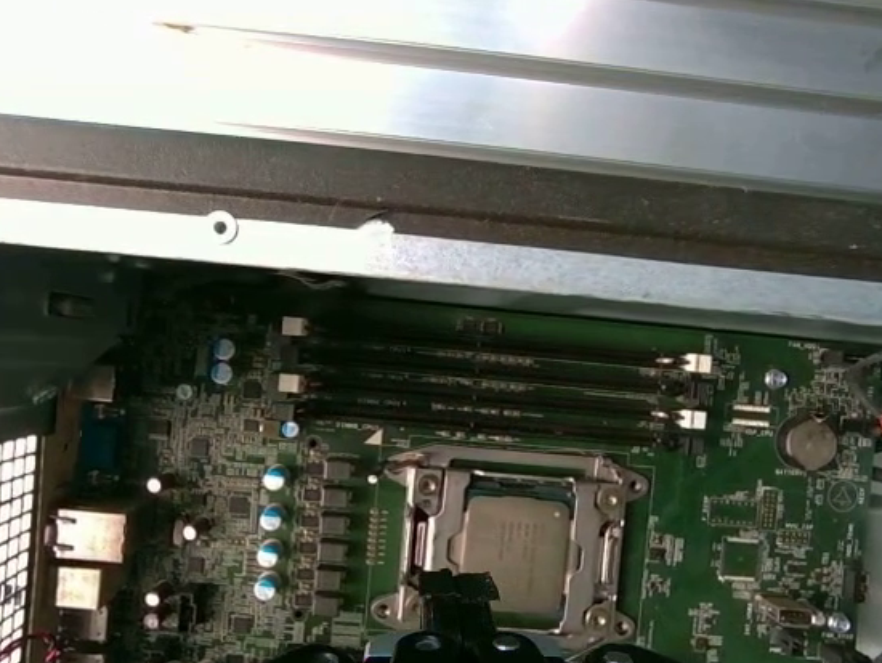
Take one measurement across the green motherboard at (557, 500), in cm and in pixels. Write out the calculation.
Actual span ≈ 29.1 cm
Edge pixels: (124, 472), (863, 520)
Span in pixels = √((863 − 124)² + (520 − 472)²) = 741 px
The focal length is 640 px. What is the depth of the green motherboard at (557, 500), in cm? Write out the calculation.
Depth = focal length × actual span ÷ span in pixels = 640 × 29.1 ÷ 741 = 25.1 cm
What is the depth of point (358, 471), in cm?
24.3
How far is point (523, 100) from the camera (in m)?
0.266
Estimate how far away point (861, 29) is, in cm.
26.8
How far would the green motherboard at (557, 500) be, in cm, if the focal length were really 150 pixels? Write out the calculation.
Depth = focal length × actual span ÷ span in pixels = 150 × 29.1 ÷ 741 = 5.9 cm
